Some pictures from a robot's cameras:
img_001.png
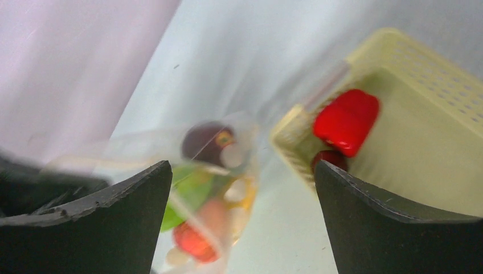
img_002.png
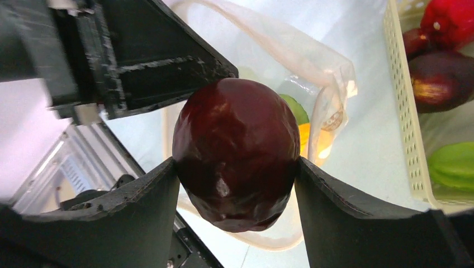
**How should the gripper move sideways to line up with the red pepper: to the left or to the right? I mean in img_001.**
Right.

